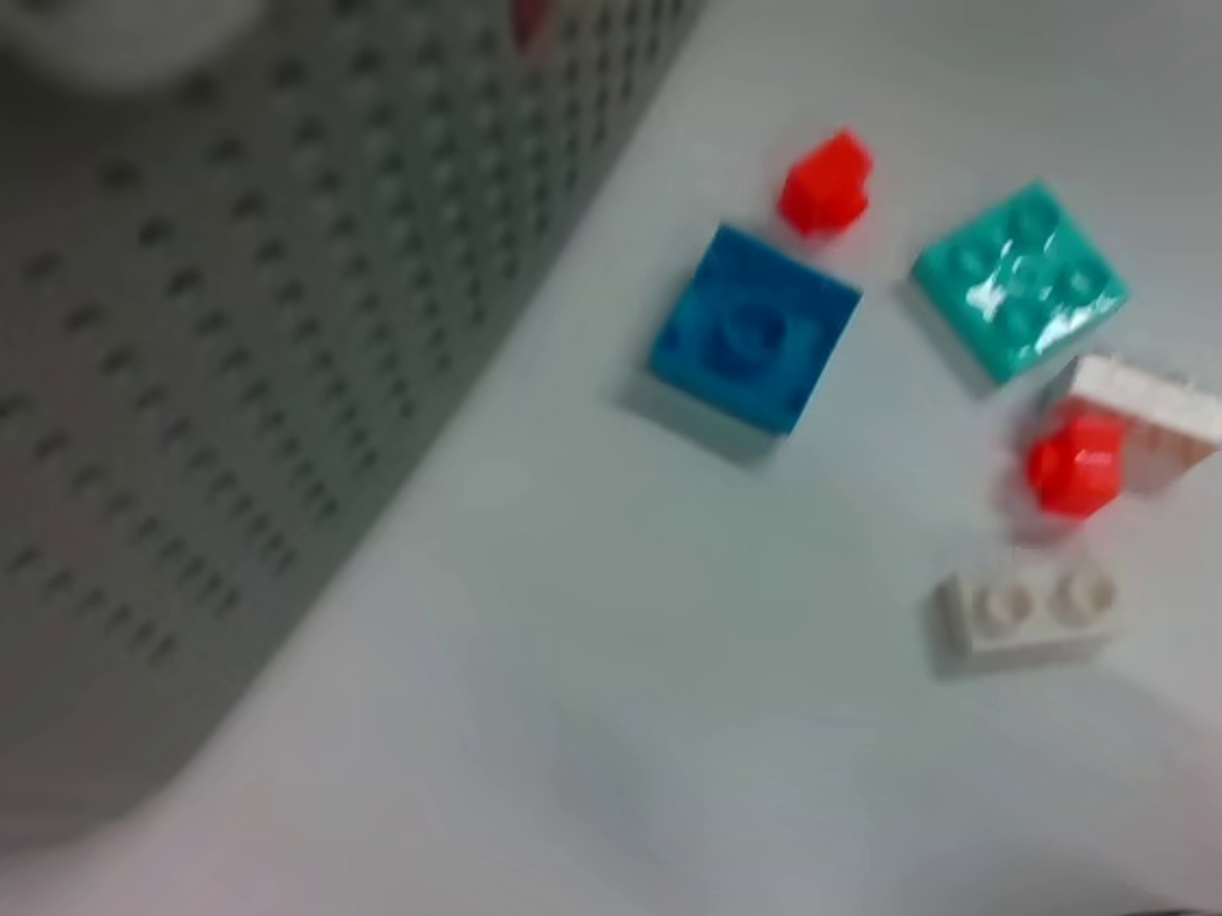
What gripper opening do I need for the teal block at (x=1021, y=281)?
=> Around 3.3 centimetres
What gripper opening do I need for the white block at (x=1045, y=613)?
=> Around 1.8 centimetres
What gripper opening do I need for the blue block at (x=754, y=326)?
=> Around 3.1 centimetres
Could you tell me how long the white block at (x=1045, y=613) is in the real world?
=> Around 3.1 centimetres
